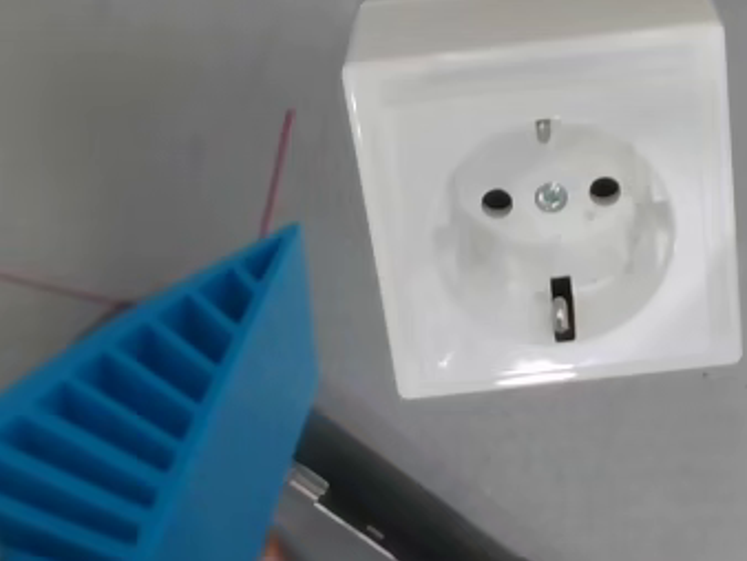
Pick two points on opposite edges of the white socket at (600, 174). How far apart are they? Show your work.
Actual size ≈ 6.0 cm
Edges: (365, 200), (730, 160)
Size in the image = √((730 − 365)² + (200 − 160)²) = 367 px
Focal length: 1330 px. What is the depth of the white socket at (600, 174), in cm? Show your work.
Depth = focal length × actual size ÷ size in the image = 1330 × 6.0 ÷ 367 = 21.7 cm
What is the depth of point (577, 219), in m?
0.238
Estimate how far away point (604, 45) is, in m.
0.210
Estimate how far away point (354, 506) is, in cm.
28.9
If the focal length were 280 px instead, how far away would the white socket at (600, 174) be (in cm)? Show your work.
Depth = focal length × actual size ÷ size in the image = 280 × 6.0 ÷ 367 = 4.6 cm
